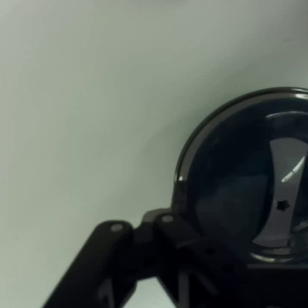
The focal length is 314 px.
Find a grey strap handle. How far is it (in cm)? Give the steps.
Location: (284, 189)
Edges: (270, 247), (290, 137)
Apparent span = √((290 − 270)² + (247 − 137)²) = 112 px
Actual span ≈ 6.4 cm
Distance from the camera = focal length × actual span / apparent span = 314 × 6.4 / 112 = 17.9 cm
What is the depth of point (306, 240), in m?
0.178
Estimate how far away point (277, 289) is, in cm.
8.1
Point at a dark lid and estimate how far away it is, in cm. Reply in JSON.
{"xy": [227, 171], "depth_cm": 17.9}
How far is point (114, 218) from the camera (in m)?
0.226
